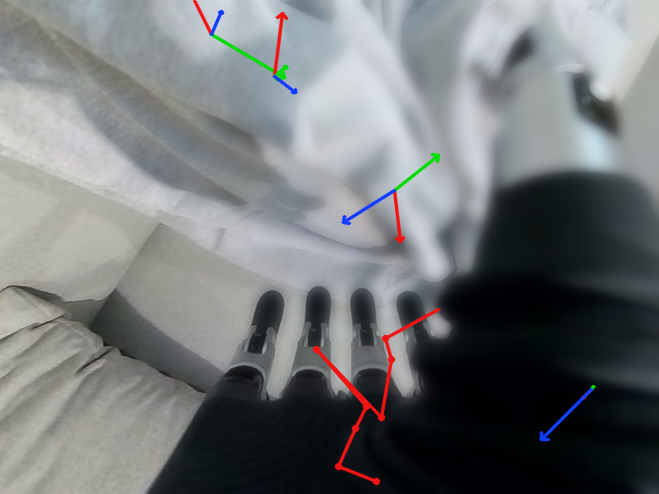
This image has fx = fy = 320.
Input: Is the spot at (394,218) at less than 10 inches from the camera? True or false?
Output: true
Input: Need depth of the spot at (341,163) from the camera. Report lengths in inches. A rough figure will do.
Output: 6 inches from the camera.
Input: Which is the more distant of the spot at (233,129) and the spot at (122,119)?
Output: The spot at (122,119), I'd say.
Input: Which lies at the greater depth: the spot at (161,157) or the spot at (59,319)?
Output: The spot at (59,319) sits farther back.
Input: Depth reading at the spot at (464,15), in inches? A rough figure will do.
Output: Approximately 6 inches.
